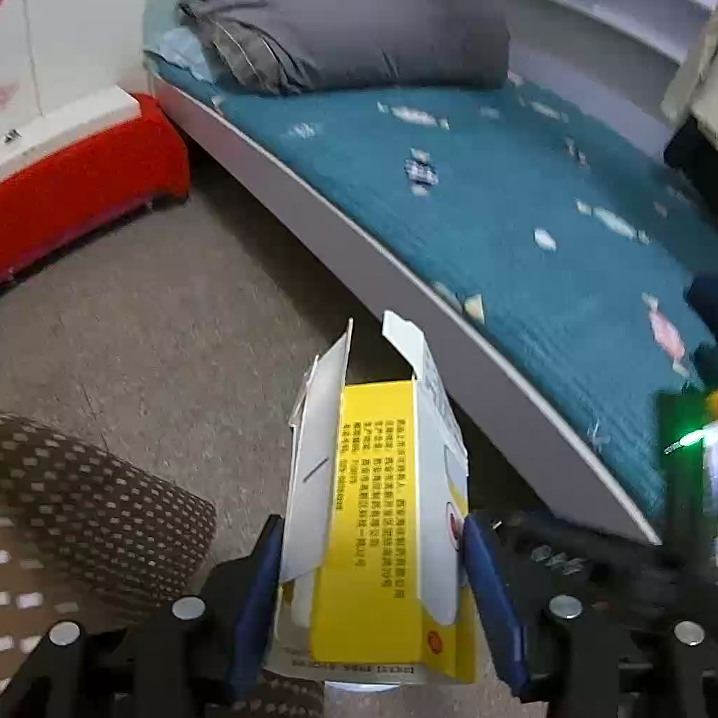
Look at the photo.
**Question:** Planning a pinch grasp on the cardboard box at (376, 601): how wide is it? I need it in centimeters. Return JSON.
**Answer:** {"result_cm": 5.0}

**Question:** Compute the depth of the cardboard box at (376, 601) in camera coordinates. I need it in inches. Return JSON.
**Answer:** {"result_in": 3.4}

